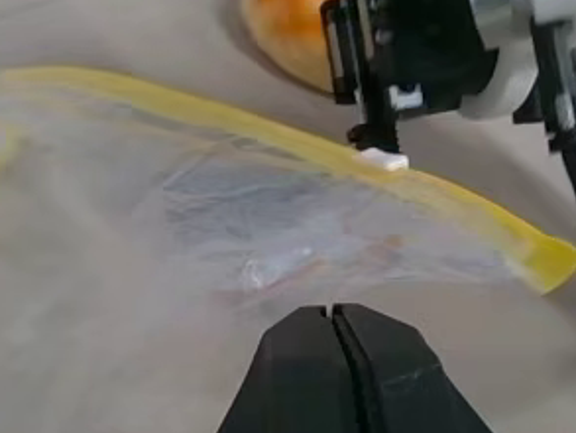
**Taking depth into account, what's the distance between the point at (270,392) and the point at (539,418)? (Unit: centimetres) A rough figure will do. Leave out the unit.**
18

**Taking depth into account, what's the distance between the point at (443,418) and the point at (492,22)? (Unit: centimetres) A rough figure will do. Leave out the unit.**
14

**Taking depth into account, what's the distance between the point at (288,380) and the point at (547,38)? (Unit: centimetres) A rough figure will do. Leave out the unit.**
14

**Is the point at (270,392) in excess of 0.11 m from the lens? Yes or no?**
No

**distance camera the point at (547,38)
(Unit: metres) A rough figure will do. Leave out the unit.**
0.18

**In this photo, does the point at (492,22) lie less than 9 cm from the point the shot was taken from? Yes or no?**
No

